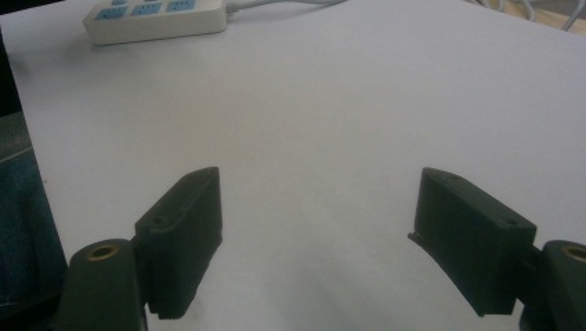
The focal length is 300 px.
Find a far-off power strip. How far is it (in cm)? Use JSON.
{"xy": [156, 18], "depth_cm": 35.1}
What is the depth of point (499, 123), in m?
0.241
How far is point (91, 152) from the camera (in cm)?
24.5
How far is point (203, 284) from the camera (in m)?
0.170
